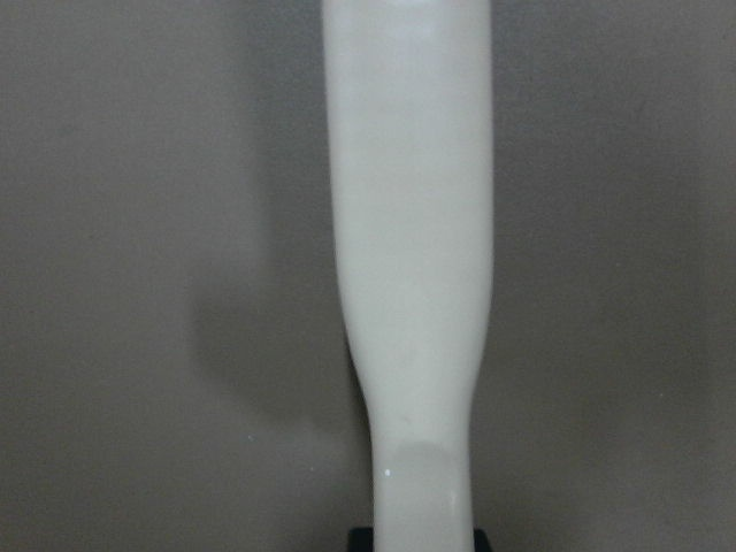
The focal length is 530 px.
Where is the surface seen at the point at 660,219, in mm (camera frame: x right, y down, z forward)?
(99, -19, 180)

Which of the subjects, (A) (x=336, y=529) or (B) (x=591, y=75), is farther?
(A) (x=336, y=529)

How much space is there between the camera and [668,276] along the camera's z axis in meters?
0.18

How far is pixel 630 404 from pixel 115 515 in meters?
0.20

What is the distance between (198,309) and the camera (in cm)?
19.3

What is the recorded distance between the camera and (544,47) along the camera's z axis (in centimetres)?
17.6

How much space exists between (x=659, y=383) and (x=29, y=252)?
232mm

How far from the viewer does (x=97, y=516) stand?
20.5cm

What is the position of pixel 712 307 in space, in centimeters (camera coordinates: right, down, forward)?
(11.8, 1.2, 18.3)

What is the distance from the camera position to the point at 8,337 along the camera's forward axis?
0.20 metres

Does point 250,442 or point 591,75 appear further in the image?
point 250,442

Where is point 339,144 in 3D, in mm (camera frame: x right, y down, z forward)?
(-7, -32, 130)

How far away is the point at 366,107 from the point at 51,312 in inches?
5.82

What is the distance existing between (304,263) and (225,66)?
0.07 m

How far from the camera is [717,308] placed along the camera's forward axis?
183mm

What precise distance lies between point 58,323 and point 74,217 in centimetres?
4.0

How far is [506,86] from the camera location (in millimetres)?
178

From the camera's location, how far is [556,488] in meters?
0.19

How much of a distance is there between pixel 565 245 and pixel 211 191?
125 mm

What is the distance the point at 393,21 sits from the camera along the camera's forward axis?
121 millimetres
